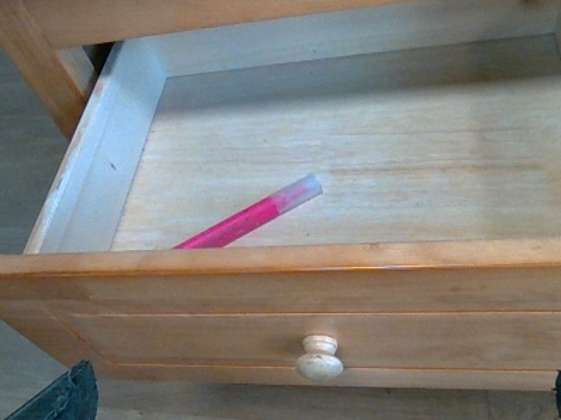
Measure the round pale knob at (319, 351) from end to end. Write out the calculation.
Physical span ≈ 2.2 cm
Edge pixels: (319, 336), (319, 379)
Span in the image = 379 − 336 = 43 px
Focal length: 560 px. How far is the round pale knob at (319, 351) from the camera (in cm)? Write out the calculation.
Depth = focal length × physical span / span in the image = 560 × 2.2 / 43 = 28.7 cm
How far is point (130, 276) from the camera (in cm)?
26.5
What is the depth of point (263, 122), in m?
0.45
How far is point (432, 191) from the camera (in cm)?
38.1
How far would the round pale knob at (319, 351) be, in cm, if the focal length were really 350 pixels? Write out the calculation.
Depth = focal length × physical span / span in the image = 350 × 2.2 / 43 = 17.9 cm
